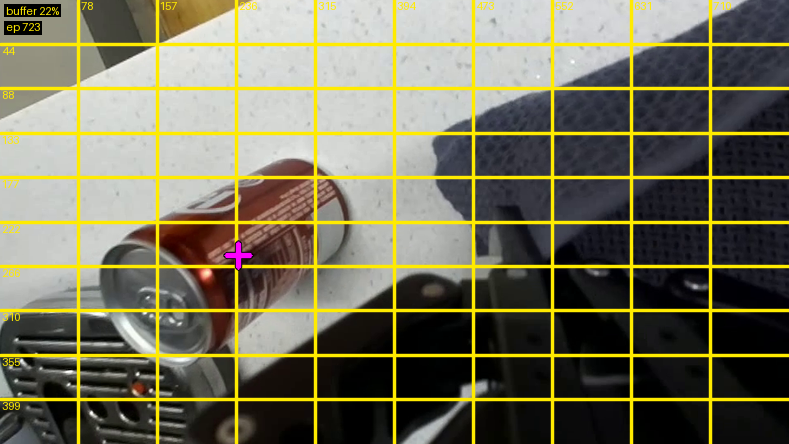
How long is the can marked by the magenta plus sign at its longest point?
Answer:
around 0.112 m
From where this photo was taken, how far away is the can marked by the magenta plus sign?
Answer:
0.232 m or so.
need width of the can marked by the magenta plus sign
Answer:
I'd estimate 0.052 m.
